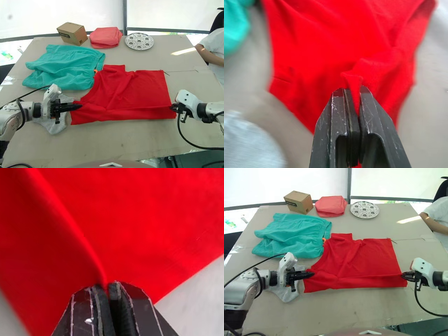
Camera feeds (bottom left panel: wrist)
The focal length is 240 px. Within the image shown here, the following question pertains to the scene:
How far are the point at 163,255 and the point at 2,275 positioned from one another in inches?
3.46

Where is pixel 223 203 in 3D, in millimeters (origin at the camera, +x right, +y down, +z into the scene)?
(70, -30, 161)

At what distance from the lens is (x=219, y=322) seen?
0.483 feet

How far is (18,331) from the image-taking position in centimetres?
11.3

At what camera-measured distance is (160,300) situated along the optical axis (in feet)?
0.450

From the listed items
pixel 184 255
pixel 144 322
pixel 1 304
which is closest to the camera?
pixel 144 322

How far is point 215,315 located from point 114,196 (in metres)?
0.091

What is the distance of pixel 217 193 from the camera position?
0.526 ft

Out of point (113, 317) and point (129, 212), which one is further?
point (129, 212)

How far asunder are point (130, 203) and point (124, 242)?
0.023m

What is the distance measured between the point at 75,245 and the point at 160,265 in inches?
2.07

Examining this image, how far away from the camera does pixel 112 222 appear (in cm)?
12.9

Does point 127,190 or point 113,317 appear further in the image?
point 127,190

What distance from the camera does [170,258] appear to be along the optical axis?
142 millimetres

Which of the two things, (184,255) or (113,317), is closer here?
(113,317)

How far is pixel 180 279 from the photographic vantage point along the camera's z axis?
0.143 metres

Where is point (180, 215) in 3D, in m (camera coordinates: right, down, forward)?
(0.040, -0.021, 0.149)

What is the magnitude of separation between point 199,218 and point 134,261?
53 mm

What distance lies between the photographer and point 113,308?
0.082m

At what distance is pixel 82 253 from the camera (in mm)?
111

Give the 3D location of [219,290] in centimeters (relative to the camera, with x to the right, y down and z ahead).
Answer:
(6.4, 2.3, 15.1)

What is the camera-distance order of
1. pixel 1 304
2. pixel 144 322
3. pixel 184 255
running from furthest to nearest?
pixel 184 255
pixel 1 304
pixel 144 322

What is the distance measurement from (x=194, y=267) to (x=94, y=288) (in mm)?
82
